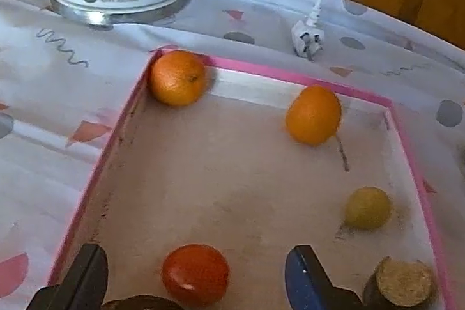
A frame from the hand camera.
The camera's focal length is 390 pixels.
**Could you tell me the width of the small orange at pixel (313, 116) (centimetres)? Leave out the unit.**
4

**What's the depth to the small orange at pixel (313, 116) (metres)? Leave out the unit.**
0.25

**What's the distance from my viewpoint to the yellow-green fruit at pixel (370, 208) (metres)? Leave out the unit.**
0.21

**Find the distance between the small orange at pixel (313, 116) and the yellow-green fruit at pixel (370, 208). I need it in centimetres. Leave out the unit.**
7

